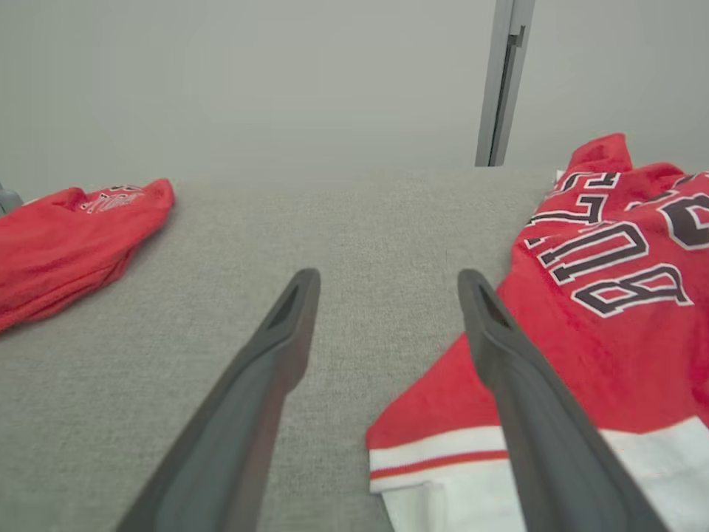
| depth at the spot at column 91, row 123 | 70 cm. |
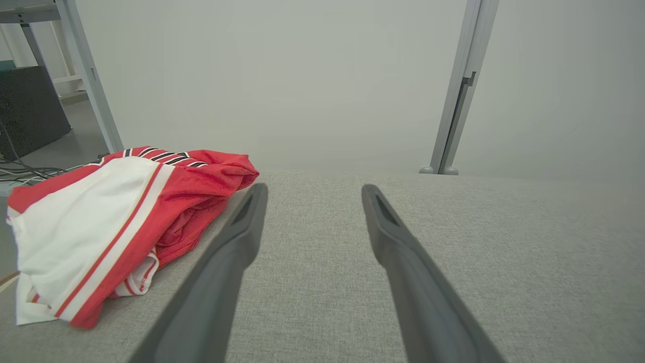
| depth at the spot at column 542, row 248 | 26 cm. |
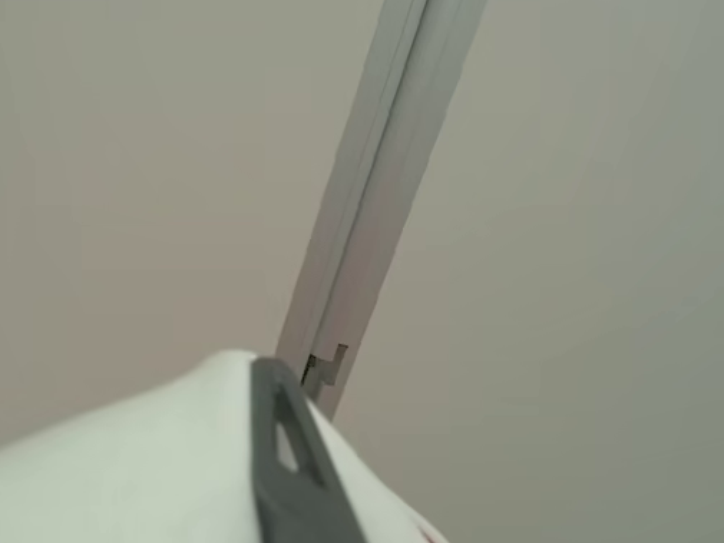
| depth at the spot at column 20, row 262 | 40 cm. |
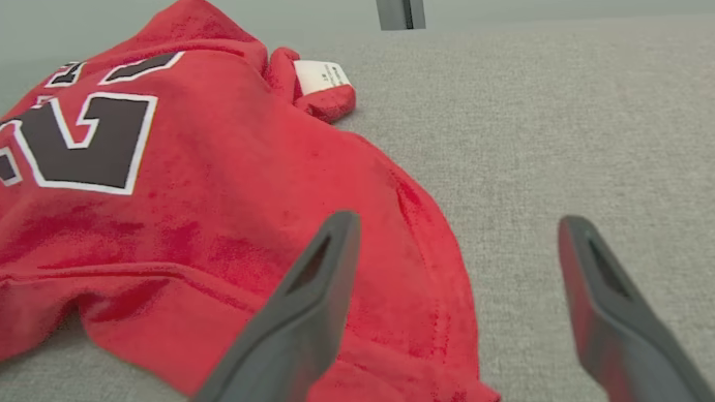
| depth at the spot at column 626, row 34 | 33 cm. |
